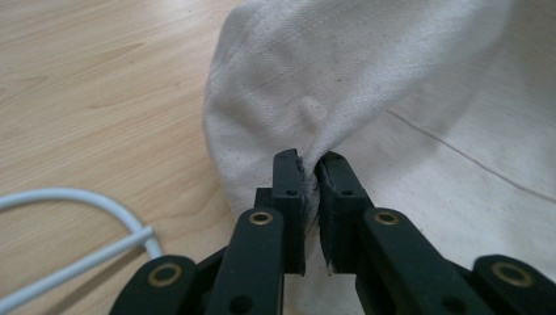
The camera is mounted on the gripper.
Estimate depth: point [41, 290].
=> 0.121 m.
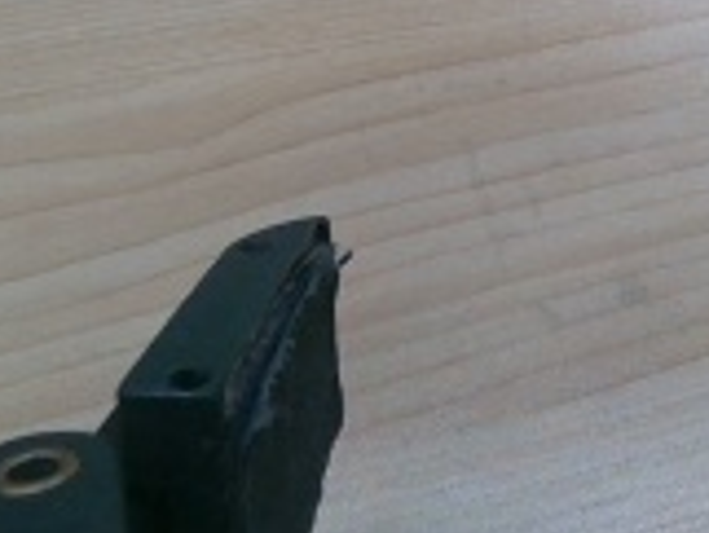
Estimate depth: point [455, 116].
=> 0.189 m.
